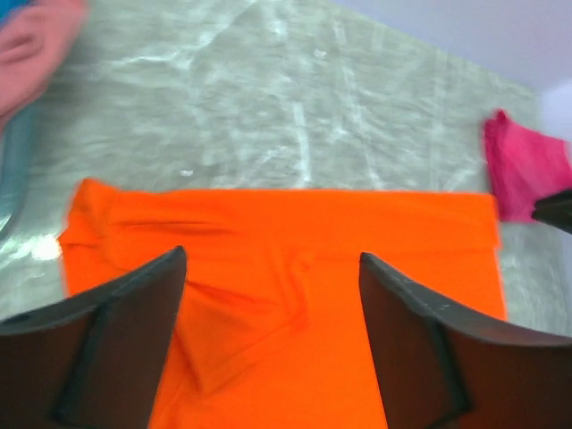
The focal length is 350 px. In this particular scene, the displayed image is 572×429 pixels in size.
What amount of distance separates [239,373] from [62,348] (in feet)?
0.996

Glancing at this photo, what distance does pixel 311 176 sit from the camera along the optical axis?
16.84 inches

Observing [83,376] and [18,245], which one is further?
[18,245]

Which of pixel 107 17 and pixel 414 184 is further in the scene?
pixel 414 184

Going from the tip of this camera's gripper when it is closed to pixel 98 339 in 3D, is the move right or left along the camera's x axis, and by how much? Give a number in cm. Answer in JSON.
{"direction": "left", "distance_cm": 3.7}

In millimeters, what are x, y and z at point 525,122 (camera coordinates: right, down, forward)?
(506, -198, 728)

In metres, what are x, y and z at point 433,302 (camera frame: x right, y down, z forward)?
(0.039, 0.022, 0.090)

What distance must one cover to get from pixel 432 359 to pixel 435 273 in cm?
48.4

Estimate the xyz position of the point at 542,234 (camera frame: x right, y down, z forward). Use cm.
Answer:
(51.8, 3.6, 69.6)

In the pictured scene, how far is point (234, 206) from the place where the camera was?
0.362 m

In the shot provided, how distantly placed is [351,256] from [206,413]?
0.770 ft

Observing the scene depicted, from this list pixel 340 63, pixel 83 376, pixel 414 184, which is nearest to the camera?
pixel 83 376

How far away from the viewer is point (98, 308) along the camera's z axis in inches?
3.29

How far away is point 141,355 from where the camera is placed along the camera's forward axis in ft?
0.343

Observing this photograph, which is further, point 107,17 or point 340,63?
point 340,63

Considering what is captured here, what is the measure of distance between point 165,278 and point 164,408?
0.242 metres

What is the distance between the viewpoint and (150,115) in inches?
13.42

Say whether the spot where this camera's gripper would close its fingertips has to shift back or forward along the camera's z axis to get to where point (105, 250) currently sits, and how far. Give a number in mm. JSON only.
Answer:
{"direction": "forward", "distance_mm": 147}

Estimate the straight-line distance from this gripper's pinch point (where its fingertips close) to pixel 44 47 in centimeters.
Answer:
20.2

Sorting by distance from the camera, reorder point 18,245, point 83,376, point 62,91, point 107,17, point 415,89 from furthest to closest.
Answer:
point 415,89 → point 107,17 → point 62,91 → point 18,245 → point 83,376

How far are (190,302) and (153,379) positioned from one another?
0.220m

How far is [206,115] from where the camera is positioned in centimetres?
37.0

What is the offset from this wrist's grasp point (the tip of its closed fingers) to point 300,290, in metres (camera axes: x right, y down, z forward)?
(0.024, 0.063, 0.238)

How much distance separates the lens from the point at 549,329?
659 mm

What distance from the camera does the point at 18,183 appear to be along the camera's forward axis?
268 mm

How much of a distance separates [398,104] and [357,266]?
26.4cm

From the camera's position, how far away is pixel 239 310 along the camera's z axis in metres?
0.351
